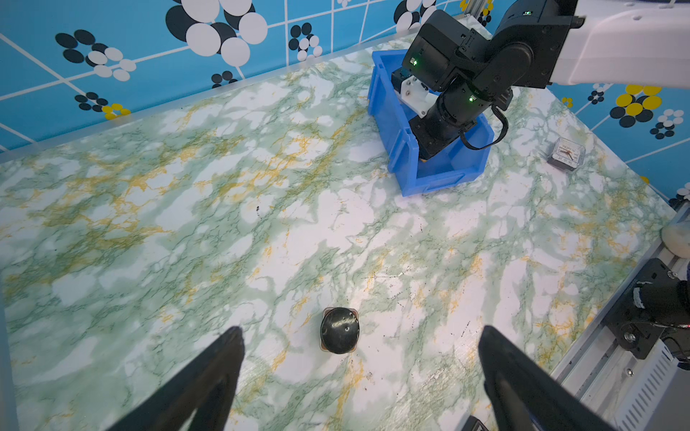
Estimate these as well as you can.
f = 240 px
Depth to the spot at pixel (563, 68), please. Report lengths in m. Answer in JSON.
=> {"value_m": 0.233}
Less than 0.31 m from the camera: is that where the spot at pixel (132, 167) is? Answer in JSON.
=> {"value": false}
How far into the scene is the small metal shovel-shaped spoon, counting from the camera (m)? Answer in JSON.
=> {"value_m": null}
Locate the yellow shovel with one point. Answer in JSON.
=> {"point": null}
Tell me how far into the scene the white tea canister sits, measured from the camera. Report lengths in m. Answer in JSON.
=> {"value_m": null}
